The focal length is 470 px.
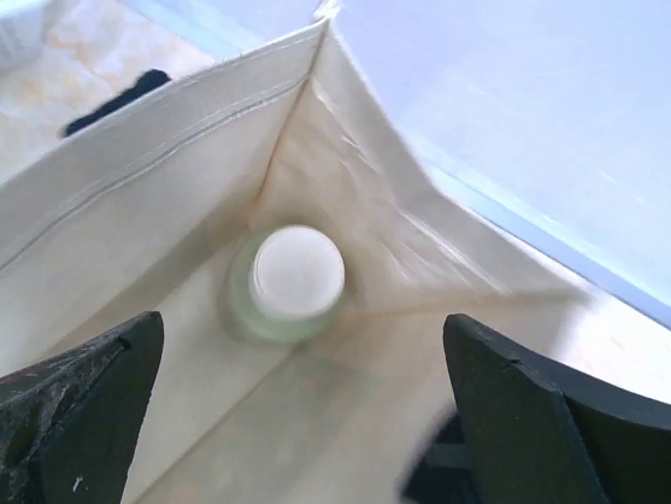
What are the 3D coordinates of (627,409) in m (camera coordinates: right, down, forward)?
(0.045, 0.024, 0.075)

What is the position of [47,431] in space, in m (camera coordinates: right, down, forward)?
(-0.052, 0.032, 0.082)

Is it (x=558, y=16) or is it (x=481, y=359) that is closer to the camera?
(x=481, y=359)

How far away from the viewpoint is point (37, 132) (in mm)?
366

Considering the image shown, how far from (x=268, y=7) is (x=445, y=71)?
0.16 meters

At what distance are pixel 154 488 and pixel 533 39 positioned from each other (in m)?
0.42

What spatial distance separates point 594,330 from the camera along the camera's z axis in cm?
48.2

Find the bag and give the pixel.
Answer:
(111, 199)

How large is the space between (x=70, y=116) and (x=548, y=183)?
42.7 cm

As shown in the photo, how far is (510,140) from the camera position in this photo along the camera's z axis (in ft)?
1.39

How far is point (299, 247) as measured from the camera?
24.5cm

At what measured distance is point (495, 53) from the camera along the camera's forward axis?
350mm

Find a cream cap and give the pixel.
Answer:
(286,283)

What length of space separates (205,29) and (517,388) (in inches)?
17.17

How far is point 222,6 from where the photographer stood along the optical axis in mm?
428

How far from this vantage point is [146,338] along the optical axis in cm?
13.2

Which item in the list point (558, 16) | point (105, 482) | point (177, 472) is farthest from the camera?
point (177, 472)

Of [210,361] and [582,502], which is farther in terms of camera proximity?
[210,361]

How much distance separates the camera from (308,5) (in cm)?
38.5
